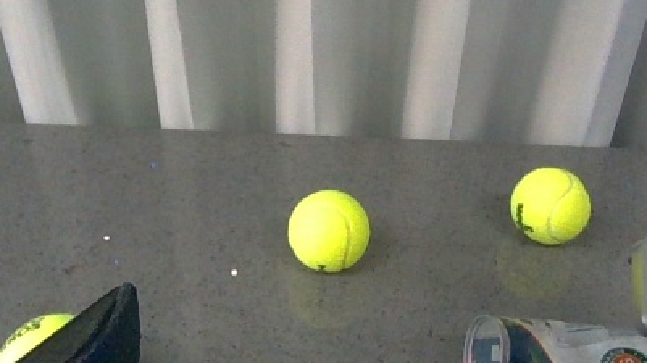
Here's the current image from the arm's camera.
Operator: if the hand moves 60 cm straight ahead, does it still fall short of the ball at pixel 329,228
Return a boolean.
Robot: false
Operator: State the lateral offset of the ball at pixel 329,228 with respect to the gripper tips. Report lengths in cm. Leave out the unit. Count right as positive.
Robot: -1.5
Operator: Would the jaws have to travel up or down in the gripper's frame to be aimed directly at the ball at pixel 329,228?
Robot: down
